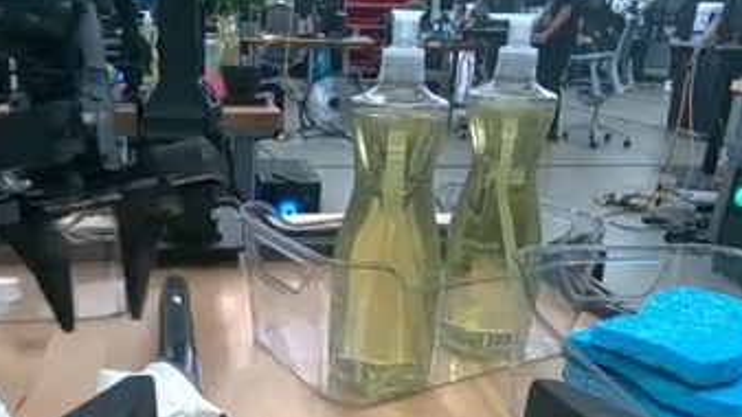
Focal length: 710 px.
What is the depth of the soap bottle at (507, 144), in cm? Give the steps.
Actual span ≈ 25.1 cm
Edge pixels: (477, 357), (526, 16)
Span in pixels = √((526 - 477)² + (357 - 16)²) = 345 px
Depth = focal length × actual span / span in pixels = 710 × 25.1 / 345 = 51.7 cm
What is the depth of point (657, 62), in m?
4.361
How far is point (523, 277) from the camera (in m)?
0.513
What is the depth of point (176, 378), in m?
0.446
